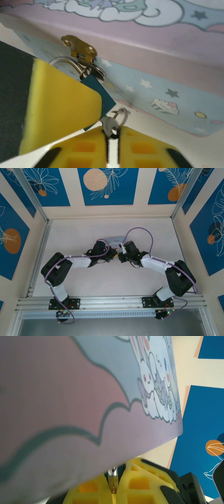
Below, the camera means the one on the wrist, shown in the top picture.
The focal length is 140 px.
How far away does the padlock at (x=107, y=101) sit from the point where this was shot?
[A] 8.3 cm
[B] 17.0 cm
A
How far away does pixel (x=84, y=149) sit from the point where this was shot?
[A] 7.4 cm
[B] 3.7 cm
A
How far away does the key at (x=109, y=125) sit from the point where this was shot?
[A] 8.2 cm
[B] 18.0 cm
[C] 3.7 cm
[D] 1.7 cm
A
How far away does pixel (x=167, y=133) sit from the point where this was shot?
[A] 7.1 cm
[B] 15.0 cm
B
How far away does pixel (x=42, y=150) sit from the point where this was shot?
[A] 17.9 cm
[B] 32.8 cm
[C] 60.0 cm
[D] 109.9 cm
A
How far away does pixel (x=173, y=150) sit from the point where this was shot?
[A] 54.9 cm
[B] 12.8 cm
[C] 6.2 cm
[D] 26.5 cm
C
